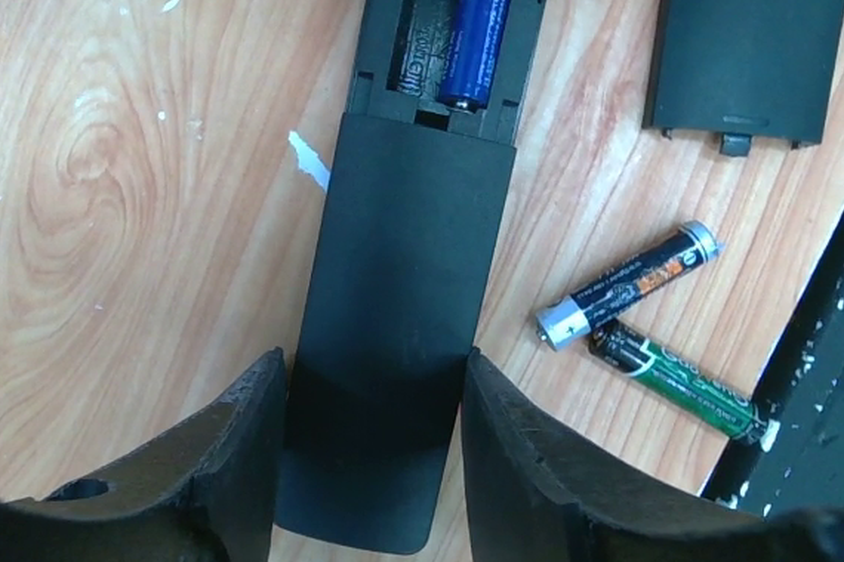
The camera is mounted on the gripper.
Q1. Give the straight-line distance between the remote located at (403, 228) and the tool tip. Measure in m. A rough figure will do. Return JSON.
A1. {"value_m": 0.03}

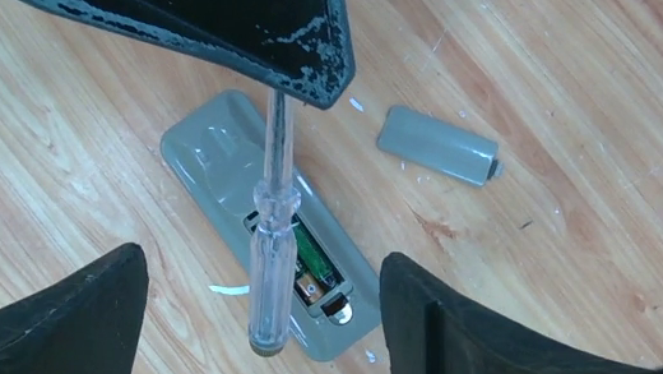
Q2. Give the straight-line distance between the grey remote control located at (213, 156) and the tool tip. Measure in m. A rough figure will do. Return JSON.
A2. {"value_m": 0.11}

